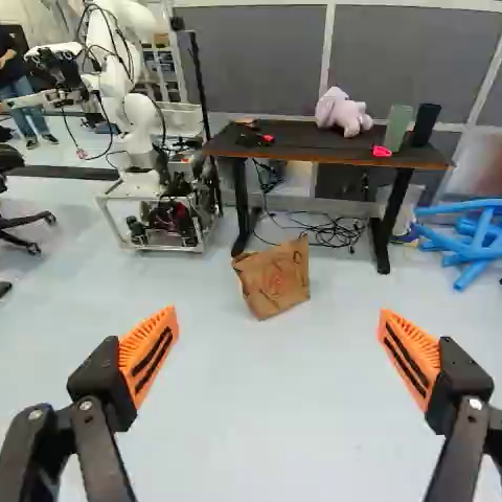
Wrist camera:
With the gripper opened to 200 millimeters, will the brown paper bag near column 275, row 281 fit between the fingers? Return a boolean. False
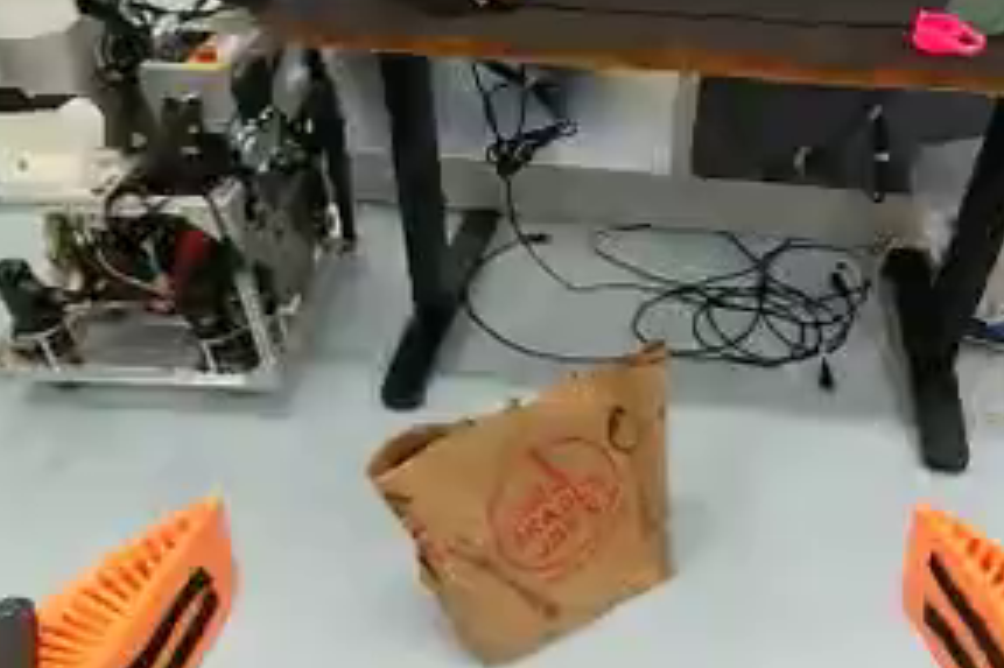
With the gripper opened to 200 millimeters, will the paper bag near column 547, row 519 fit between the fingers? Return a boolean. False
